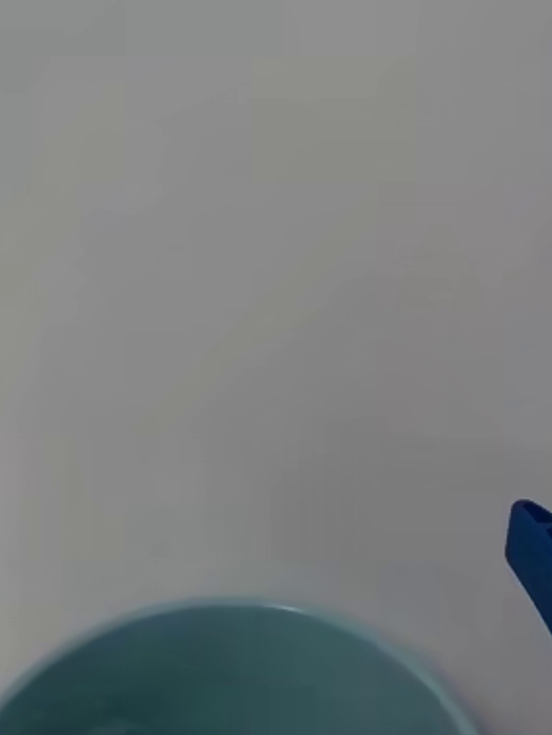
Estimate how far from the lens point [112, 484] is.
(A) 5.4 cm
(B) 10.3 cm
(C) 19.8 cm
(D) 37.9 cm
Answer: D
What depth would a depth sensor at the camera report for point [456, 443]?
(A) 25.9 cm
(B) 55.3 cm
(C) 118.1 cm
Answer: A
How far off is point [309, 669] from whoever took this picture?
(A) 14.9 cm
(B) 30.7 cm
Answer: B
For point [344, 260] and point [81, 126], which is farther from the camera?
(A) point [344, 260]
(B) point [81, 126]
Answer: B
